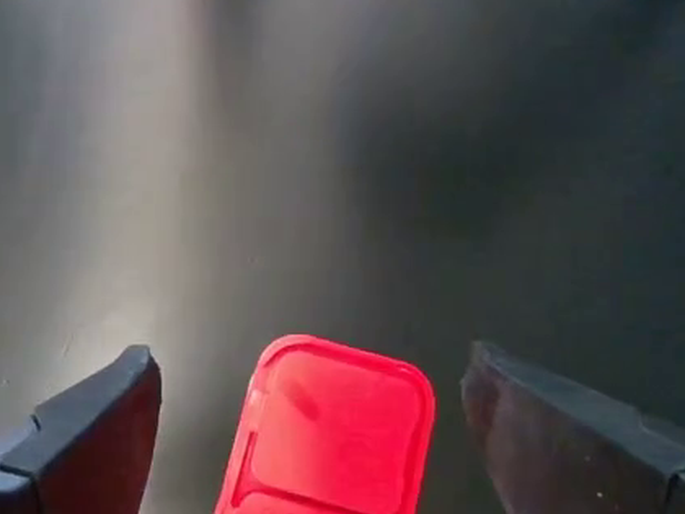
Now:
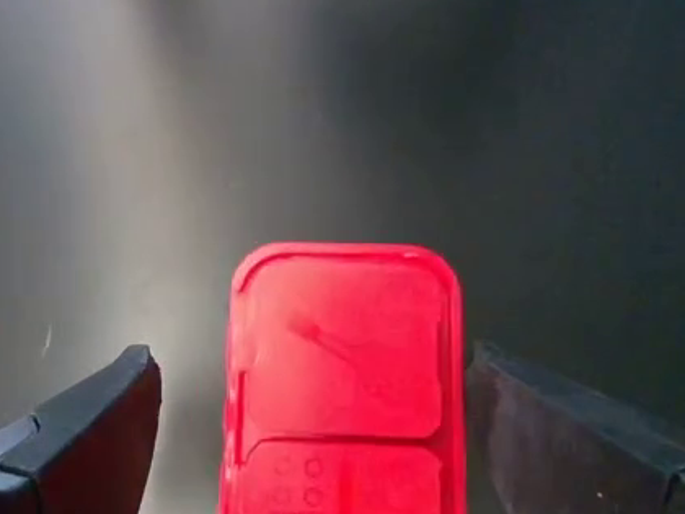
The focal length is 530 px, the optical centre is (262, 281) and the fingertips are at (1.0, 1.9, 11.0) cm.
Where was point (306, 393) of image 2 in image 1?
[298, 461]
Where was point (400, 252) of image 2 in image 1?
[396, 365]
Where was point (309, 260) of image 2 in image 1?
[324, 356]
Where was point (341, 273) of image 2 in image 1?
[347, 373]
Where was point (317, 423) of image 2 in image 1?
[301, 487]
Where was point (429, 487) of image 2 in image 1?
out of view
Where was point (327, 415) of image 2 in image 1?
[311, 482]
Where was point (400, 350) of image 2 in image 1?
[379, 444]
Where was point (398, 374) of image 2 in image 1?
[374, 463]
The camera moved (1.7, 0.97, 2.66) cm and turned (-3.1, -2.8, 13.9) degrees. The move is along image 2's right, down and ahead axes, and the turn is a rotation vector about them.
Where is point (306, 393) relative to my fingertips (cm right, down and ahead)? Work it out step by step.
Match in image 1: (298, 461)
Lens distortion: small
Without the rotation = (298, 461) rotated by (3.1, 2.8, -13.9) degrees = (362, 414)
Parallax in x = 362 - 306 = 56 px
Pixels from centre = 362 - 262 = 100 px
Depth = (focal length * move right - pixels from centre * move ahead) / parallax = (530 * 1.7 - 100 * 2.66) / 56 = (901 - 266) / 56 = 635 / 56 = 11.3 cm
Right of the camera = (x - centre x) * depth / focal length = (306 - 262) * 11.3 / 530 = 0.9 cm
Down from the camera = (y - centre y) * depth / focal length = (393 - 281) * 11.3 / 530 = 2.4 cm
Offset = (right, down, depth) - fingertips = (0.9, 2.4, 11.3) - (1.0, 1.9, 11.0) = (-0.1, 0.5, 0.3) cm
Between the fingers? yes
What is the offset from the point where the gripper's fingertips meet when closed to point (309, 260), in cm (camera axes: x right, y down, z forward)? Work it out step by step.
Match in image 1: (324, 356)
Lens distortion: small
Without the rotation = (324, 356) rotated by (3.1, 2.8, -13.9) degrees = (363, 307)
Parallax in x = 363 - 309 = 54 px
Pixels from centre = 363 - 262 = 101 px
Depth = (focal length * move right - pixels from centre * move ahead) / parallax = (530 * 1.7 - 101 * 2.66) / 54 = (901 - 268.66) / 54 = 632.34 / 54 = 11.7 cm
Right of the camera = (x - centre x) * depth / focal length = (309 - 262) * 11.7 / 530 = 1.0 cm
Down from the camera = (y - centre y) * depth / focal length = (260 - 281) * 11.7 / 530 = -0.5 cm
Offset = (right, down, depth) - fingertips = (1.0, -0.5, 11.7) - (1.0, 1.9, 11.0) = (0.0, -2.4, 0.7) cm
Between the fingers? no
